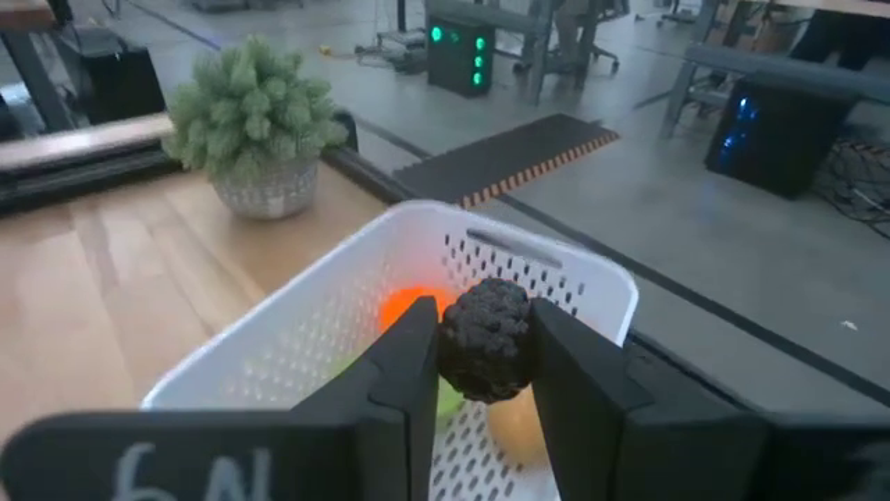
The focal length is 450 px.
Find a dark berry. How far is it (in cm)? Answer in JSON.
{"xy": [487, 341], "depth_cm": 9.6}
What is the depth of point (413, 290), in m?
0.293
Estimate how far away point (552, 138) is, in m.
2.717
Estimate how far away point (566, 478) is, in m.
0.083
